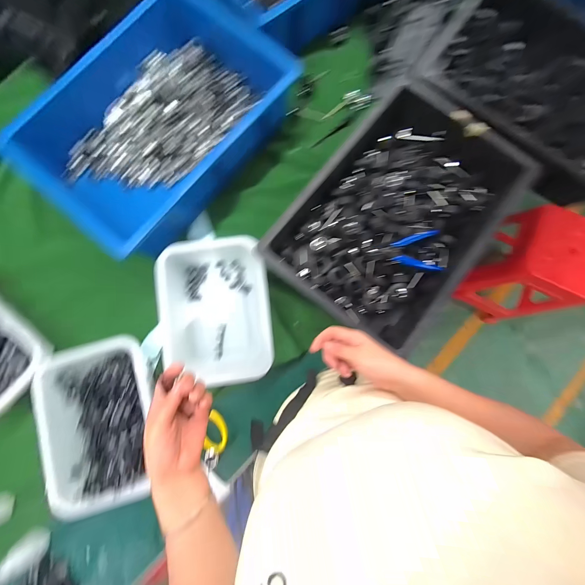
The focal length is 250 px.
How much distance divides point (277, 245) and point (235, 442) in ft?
1.276

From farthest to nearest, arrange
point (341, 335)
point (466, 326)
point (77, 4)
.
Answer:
point (466, 326) > point (77, 4) > point (341, 335)

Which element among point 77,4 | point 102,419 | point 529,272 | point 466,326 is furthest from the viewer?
point 466,326

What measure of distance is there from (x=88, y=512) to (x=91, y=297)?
366mm

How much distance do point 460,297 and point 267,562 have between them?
4.616ft

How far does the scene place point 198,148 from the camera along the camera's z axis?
0.519 metres

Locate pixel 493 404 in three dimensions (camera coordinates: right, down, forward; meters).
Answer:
(0.243, 0.135, 0.304)

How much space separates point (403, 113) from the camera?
589 mm

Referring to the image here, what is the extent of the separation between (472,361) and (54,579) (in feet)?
5.146

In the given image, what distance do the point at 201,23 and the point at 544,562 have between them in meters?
0.848

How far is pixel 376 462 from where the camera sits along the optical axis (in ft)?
0.762

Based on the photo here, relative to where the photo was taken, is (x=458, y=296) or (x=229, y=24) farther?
(x=458, y=296)

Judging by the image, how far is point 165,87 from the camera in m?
0.503

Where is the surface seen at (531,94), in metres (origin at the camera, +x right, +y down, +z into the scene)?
(0.498, -0.413, 0.524)

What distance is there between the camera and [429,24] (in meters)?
0.490

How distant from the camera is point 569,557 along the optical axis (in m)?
0.152

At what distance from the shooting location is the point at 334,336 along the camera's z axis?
35.3 centimetres

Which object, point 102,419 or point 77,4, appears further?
point 77,4

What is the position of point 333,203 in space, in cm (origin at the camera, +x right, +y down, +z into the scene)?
(8.4, -17.9, 50.7)

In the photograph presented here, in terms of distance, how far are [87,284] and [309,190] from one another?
47.9 cm

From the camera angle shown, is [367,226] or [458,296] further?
[458,296]

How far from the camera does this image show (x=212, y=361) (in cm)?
49.3

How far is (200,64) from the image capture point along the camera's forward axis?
0.513 m
